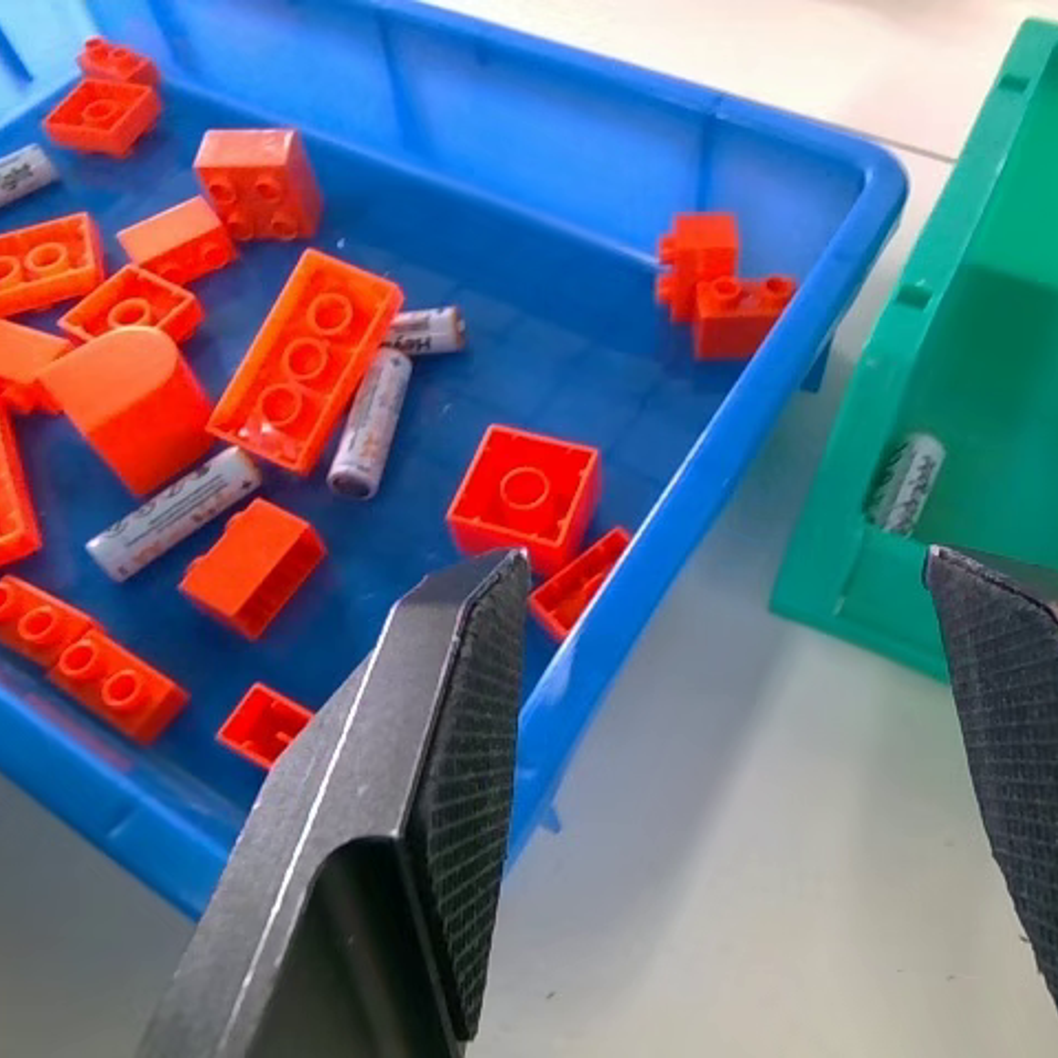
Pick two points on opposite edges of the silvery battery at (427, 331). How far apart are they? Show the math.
Real size ≈ 2.3 cm
Opposite edges: (385, 337), (464, 327)
Apparent size = √((464 − 385)² + (337 − 327)²) = 80 px
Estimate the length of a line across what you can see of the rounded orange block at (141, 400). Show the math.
Real size ≈ 3.1 cm
Opposite edges: (87, 439), (187, 368)
Apparent size = √((187 − 87)² + (439 − 368)²) = 123 px
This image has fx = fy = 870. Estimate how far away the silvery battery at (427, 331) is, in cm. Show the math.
Depth = focal length × real size ÷ apparent size = 870 × 2.3 ÷ 80 = 25.0 cm
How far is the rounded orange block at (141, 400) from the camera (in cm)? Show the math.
Depth = focal length × real size ÷ apparent size = 870 × 3.1 ÷ 123 = 21.9 cm
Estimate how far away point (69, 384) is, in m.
0.223
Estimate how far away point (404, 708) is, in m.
0.066
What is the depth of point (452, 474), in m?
0.240
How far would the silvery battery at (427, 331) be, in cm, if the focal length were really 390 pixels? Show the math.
Depth = focal length × real size ÷ apparent size = 390 × 2.3 ÷ 80 = 11.2 cm
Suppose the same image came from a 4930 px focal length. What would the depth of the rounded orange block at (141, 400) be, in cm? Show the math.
Depth = focal length × real size ÷ apparent size = 4930 × 3.1 ÷ 123 = 124.3 cm
